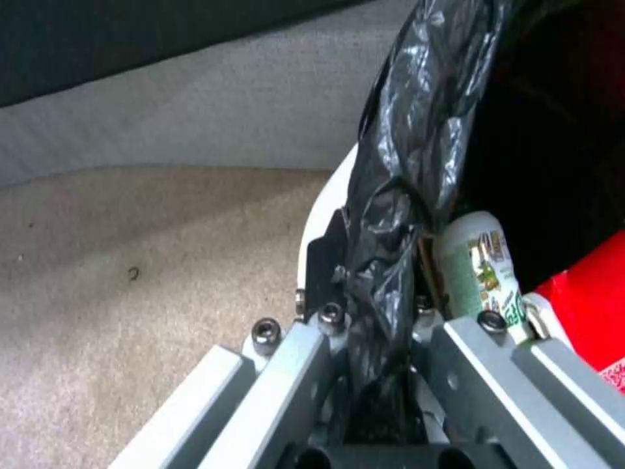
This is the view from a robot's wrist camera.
Query: From this vantage point, how far off is point (158,202) (centimetres)?
Result: 48.0cm
Query: Camera-to-point (333,42) range (centimetres)?
Result: 30.5cm
Query: How much more distant than point (209,49) is point (280,256) (centimetres)?
Result: 9.9cm
Query: What's the depth to point (118,86) (centimetres)?
Result: 38.4cm
Query: Measure the straight-line distance from point (118,86) to point (90,301). In centimetres, please.
Result: 21.9cm
Query: Report the point-to-point distance between point (209,49) and point (76,77). In centimetres, please.
Result: 12.4cm
Query: Does the camera see point (76,77) at a greater distance than point (90,301)? Yes or no?
Result: No
Query: What is the true 3D distance from point (333,42) to point (158,202) (centimetres)?
Result: 32.5cm
